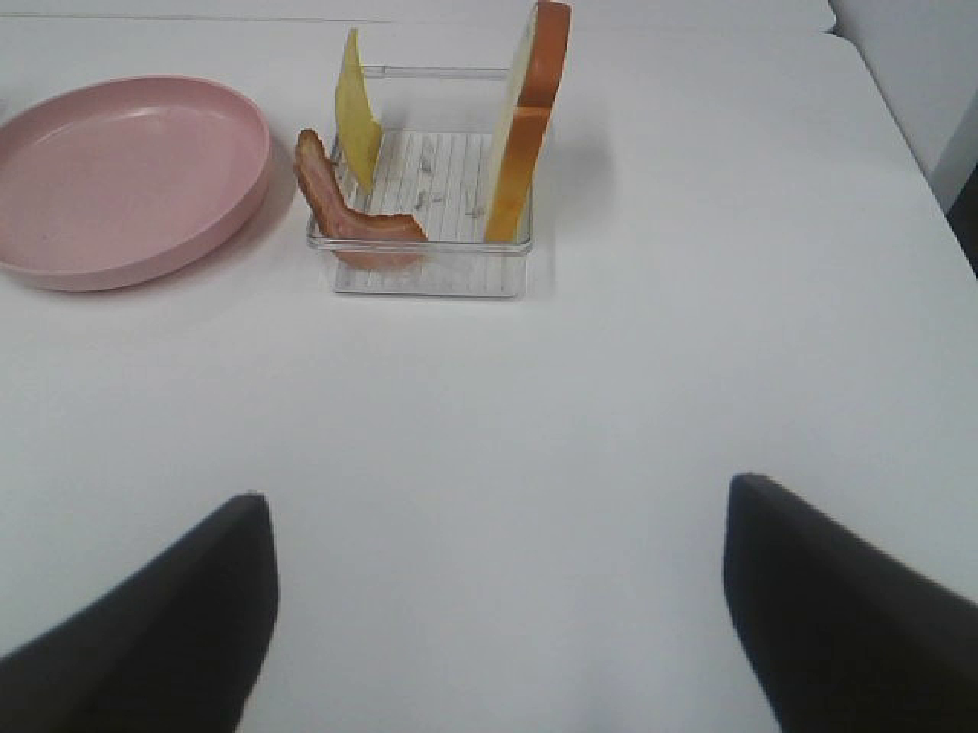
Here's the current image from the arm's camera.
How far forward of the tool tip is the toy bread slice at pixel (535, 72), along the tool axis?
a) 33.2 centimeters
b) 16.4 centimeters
a
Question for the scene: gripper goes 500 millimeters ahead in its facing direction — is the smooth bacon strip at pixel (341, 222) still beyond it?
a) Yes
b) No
b
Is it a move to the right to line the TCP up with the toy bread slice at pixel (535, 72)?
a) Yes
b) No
a
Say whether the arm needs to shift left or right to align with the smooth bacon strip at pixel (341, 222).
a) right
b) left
b
